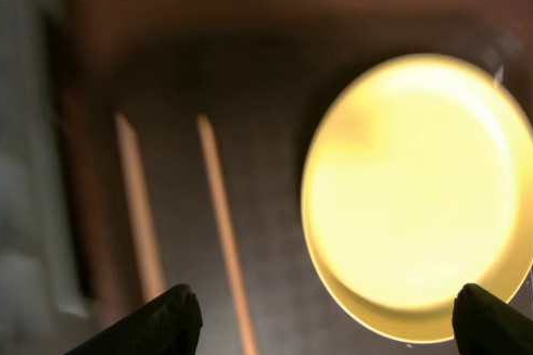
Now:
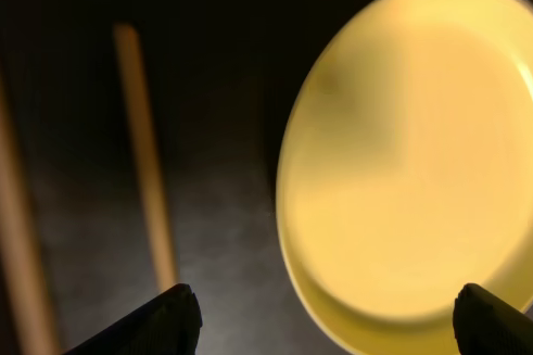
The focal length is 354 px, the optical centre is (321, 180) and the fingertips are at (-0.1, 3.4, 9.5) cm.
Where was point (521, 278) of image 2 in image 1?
[507, 274]
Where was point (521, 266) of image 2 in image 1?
[507, 264]
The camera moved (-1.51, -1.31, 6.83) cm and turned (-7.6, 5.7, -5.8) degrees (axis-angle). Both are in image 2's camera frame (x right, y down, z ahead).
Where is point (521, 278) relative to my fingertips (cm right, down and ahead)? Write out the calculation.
Same point in image 1: (507, 274)
Lens distortion: small
Without the rotation = (507, 274) rotated by (7.6, -5.7, 5.8) degrees = (453, 237)
Disparity in x = 453 − 521 = -68 px
Pixels from centre = 453 − 321 = 132 px
Depth = (focal length × move right − pixels from centre × move ahead) ÷ disparity = (354 × (-1.51) − 132 × 6.83) ÷ (-68) = (-534.54 − 901.56) ÷ (-68) = -1436.1 ÷ (-68) = 21.1 cm
Right of the camera = (x − centre x) × depth ÷ focal length = (521 − 321) × 21.1 ÷ 354 = 11.9 cm
Down from the camera = (y − centre y) × depth ÷ focal length = (278 − 180) × 21.1 ÷ 354 = 5.8 cm
From the fingertips = (right, down, depth) − fingertips = (11.9, 5.8, 21.1) − (-0.1, 3.4, 9.5) = (12.0, 2.4, 11.6) cm
Would closing now pinch that exact spot? no
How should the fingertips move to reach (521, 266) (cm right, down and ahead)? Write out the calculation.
Same point in image 1: (507, 264)
Lens distortion: small
Without the rotation = (507, 264) rotated by (7.6, -5.7, 5.8) degrees = (454, 228)
Disparity in x = 454 − 521 = -67 px
Pixels from centre = 454 − 321 = 133 px
Depth = (focal length × move right − pixels from centre × move ahead) ÷ disparity = (354 × (-1.51) − 133 × 6.83) ÷ (-67) = (-534.54 − 908.39) ÷ (-67) = -1442.93 ÷ (-67) = 21.5 cm
Right of the camera ≈ 12.3 cm
Down from the camera ≈ 5.3 cm
From the fingertips = (right, down, depth) − fingertips = (12.3, 5.3, 21.5) − (-0.1, 3.4, 9.5) = (12.4, 1.9, 12.0) cm
Would closing now pinch that exact spot? no
